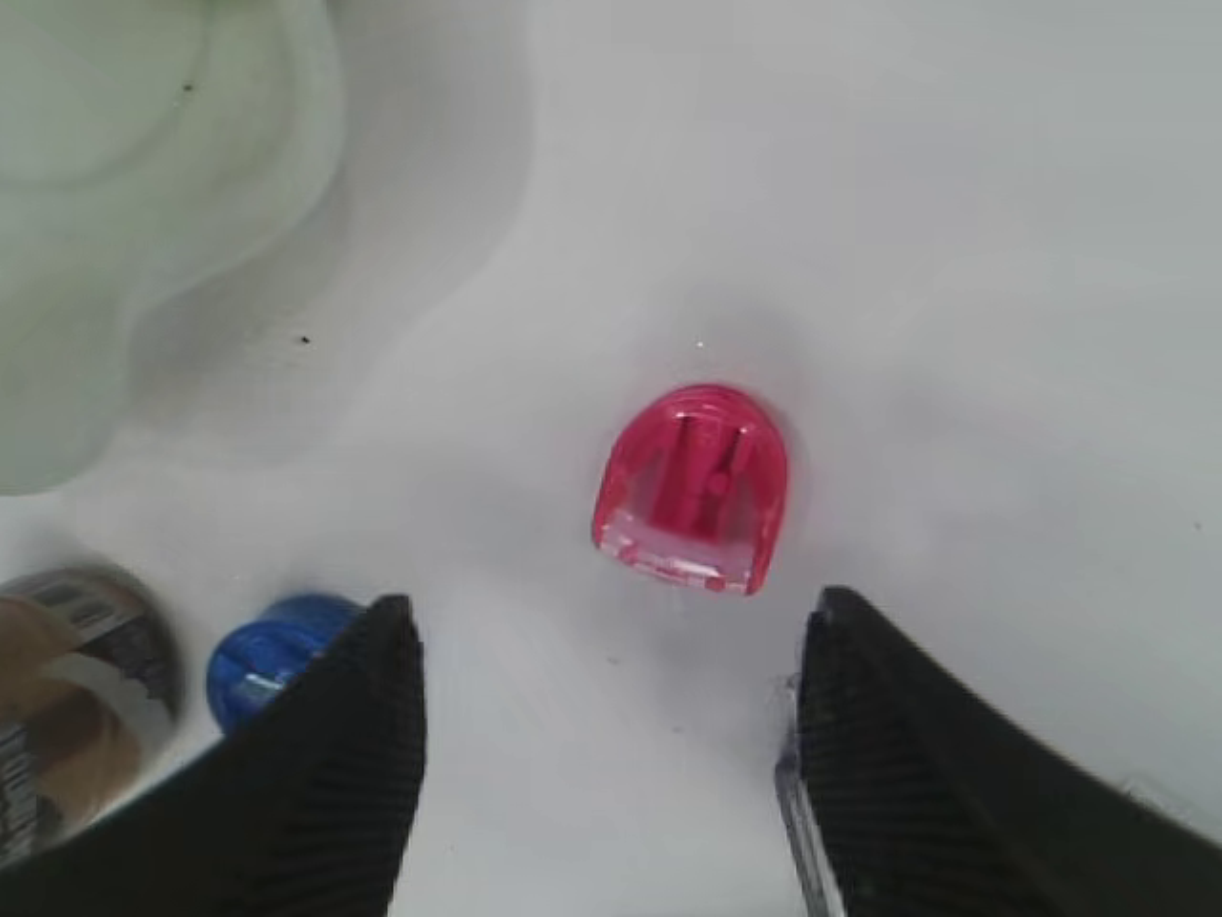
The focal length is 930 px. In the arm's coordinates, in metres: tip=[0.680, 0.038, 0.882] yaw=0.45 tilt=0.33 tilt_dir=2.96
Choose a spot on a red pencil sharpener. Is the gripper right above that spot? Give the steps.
Red pencil sharpener: pixel (692, 486)
Going straight down, the gripper lands at: (688, 473)
Error right in the picture ≈ 0.000 m
Error up in the picture ≈ -0.002 m
Picture right, in the arm's axes = (cos(yaw), sin(yaw)) = (cos(0.45), sin(0.45)) = (0.900, 0.435)
Picture up, in the arm's axes = (-sin(yaw), cos(yaw)) = (-0.435, 0.900)
Move = error right · picture right + error up · picture up = 0.000 · (0.900, 0.435) + (-0.002) · (-0.435, 0.900) = (0.001, -0.002) m
Goal = tip + move = (0.680, 0.038) + (0.001, -0.002) = (0.681, 0.036) m
Distance to move = √(0.001² + (-0.002)²) = 0.002 m
Lined up (within 0.02 m)? 0.002 < 0.02, so yes
